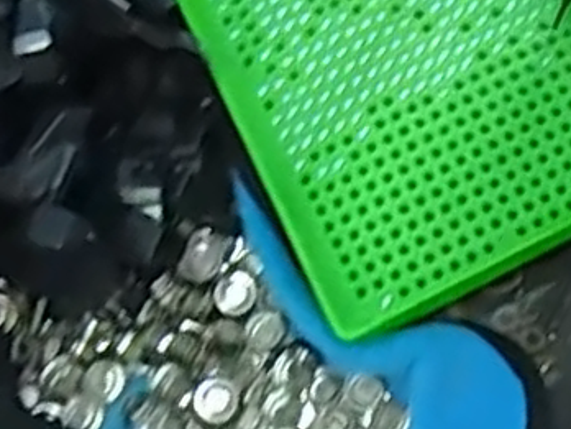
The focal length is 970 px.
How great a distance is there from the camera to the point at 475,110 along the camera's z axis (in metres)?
0.371

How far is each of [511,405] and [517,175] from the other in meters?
0.085

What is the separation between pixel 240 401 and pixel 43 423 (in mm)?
69

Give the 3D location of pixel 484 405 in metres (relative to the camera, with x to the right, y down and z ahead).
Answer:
(0.072, 0.068, 0.347)

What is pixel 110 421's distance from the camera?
0.372 metres

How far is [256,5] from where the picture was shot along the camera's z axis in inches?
15.72

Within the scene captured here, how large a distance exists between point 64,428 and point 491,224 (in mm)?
170

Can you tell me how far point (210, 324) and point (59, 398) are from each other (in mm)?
61

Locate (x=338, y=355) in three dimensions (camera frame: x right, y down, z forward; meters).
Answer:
(0.019, 0.049, 0.346)

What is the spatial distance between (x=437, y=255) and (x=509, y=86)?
0.073m

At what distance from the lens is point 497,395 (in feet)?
1.139

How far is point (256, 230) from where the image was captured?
0.364 meters

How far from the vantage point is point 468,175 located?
1.196 feet

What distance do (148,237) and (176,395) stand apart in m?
0.058

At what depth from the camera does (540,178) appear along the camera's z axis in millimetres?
360

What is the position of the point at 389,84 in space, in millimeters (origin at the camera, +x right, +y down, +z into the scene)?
(41, -51, 379)

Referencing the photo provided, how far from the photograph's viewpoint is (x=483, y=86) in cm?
37.2

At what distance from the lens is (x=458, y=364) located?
0.348 m
